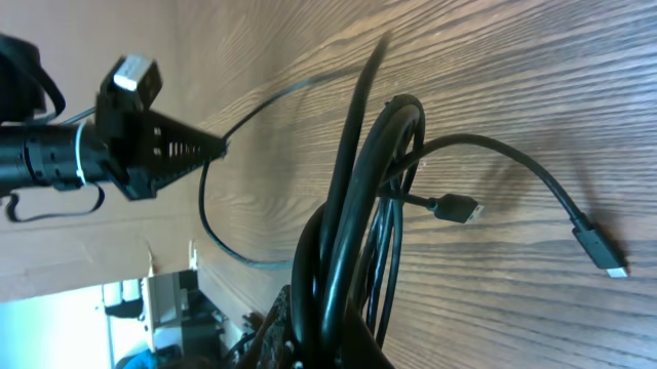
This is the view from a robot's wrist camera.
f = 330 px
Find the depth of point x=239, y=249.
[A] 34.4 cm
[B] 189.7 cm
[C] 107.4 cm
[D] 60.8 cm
D
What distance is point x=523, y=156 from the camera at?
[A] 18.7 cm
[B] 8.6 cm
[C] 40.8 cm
A
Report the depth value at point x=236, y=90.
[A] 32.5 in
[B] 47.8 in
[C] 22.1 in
C
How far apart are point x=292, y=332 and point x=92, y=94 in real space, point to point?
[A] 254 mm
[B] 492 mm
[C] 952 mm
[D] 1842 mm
C
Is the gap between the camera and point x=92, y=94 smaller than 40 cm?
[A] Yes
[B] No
B
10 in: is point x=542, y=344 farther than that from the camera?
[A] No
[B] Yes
A
